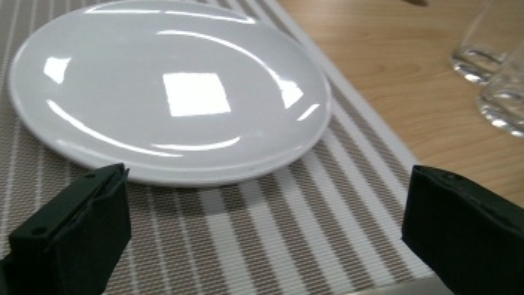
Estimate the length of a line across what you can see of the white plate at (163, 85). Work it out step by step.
True size ≈ 19.0 cm
Opposite edges: (11, 93), (329, 93)
Size in the image = 329 - 11 = 318 px
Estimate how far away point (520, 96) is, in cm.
24.5
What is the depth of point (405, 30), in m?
0.37
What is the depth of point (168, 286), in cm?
13.5
